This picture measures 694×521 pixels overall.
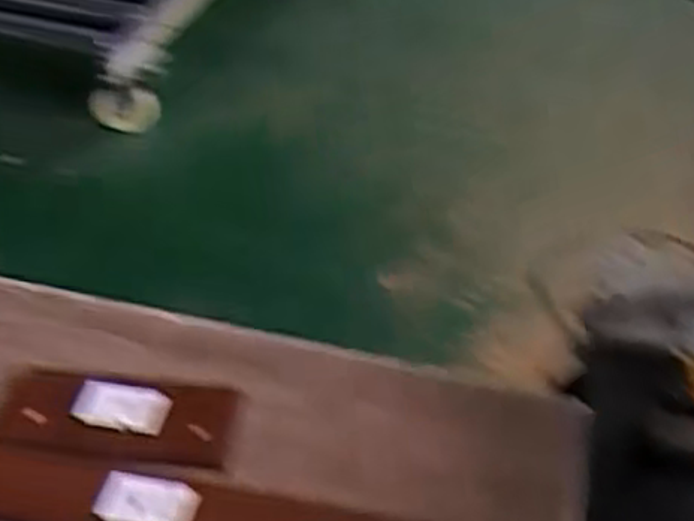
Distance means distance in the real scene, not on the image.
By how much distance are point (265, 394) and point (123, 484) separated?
16.5 cm

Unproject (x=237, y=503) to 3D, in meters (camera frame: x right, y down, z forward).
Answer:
(-0.085, 0.188, 0.773)

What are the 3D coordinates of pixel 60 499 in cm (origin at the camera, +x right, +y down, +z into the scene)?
(-21.5, 17.9, 75.9)

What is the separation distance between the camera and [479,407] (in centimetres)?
86.6

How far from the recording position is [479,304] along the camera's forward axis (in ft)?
7.824

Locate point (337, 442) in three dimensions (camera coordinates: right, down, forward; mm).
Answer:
(-8, 156, 858)

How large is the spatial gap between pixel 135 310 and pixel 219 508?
246mm

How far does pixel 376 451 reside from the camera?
0.851 metres

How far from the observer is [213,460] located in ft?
2.627

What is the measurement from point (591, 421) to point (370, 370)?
0.202 metres

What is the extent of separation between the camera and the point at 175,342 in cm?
92.0

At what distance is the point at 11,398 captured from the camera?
0.845 metres

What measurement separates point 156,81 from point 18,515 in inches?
86.75

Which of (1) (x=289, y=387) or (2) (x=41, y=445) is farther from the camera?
(1) (x=289, y=387)

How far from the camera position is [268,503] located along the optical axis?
30.66 inches

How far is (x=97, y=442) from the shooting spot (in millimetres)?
807

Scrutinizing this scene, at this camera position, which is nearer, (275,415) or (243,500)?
(243,500)

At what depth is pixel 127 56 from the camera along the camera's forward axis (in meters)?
2.793

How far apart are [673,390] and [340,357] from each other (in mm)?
301

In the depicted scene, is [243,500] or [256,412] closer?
[243,500]

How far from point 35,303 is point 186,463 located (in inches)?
10.03
